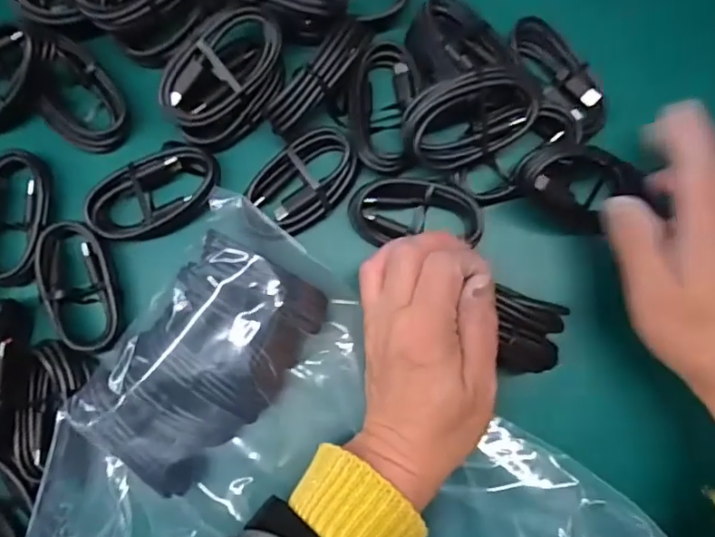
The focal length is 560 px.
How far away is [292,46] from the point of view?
12.85 inches

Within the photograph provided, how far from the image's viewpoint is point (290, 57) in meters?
0.327

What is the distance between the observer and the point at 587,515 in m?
0.283

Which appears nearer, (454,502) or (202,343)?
(202,343)

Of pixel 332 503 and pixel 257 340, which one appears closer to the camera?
pixel 332 503

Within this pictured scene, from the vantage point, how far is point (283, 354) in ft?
1.003

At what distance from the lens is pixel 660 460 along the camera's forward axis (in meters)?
0.312

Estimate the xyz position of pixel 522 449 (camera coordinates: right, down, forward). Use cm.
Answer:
(8.9, 9.7, 30.1)

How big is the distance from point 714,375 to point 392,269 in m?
0.153

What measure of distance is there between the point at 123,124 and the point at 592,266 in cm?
29.1

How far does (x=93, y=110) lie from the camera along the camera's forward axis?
338 millimetres

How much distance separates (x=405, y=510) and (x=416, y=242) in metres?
0.123

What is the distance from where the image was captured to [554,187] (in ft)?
0.967

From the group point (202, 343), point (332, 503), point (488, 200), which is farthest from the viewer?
point (488, 200)

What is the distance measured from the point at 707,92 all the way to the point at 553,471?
0.911 feet

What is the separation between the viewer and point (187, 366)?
0.919ft

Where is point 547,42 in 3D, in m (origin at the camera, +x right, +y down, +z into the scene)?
(0.109, -0.129, 0.320)

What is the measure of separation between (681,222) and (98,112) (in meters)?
0.326

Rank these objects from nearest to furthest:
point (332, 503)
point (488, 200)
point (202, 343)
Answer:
1. point (332, 503)
2. point (202, 343)
3. point (488, 200)

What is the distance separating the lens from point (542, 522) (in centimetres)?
29.7

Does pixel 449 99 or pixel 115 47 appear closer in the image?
pixel 449 99

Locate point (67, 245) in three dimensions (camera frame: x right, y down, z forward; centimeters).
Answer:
(-16.3, -1.3, 31.5)

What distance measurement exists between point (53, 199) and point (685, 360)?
0.346m
